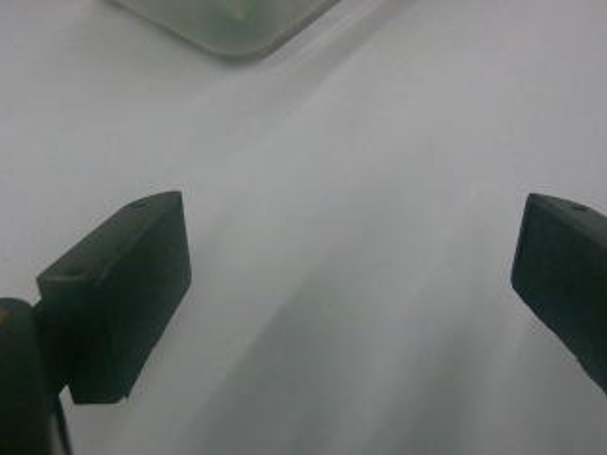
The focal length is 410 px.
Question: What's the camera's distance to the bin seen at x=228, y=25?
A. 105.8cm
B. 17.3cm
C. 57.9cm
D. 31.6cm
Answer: B

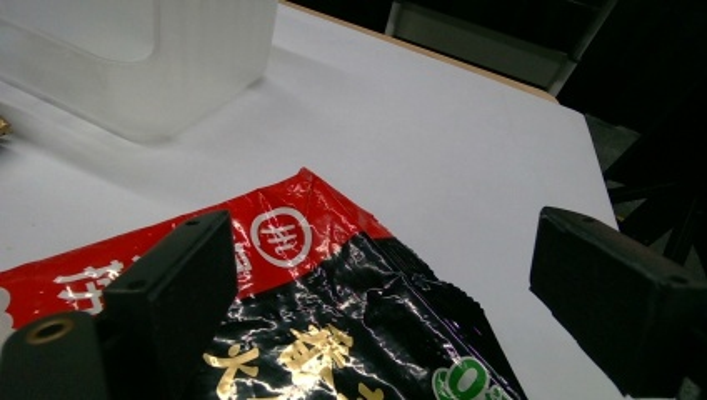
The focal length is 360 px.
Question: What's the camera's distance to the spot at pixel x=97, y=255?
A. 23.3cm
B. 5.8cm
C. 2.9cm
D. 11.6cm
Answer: D

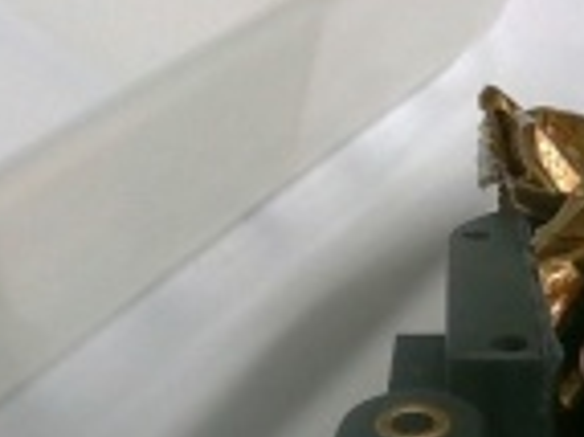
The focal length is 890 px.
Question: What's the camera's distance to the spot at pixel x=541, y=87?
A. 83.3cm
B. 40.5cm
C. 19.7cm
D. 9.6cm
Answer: C

